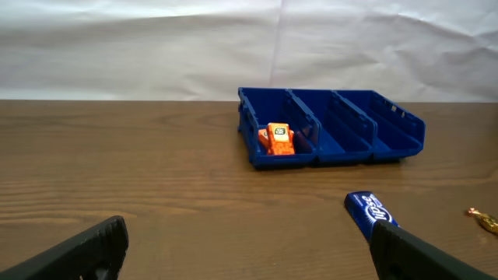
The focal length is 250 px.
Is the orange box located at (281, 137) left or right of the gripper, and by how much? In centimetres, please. I'd say 4.1cm to the right.
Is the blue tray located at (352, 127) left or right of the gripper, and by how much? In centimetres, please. I'd say 17.1cm to the right.
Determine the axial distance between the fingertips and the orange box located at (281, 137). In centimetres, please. 30.1cm.
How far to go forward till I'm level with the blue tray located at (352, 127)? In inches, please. 14.0in from the fingertips.
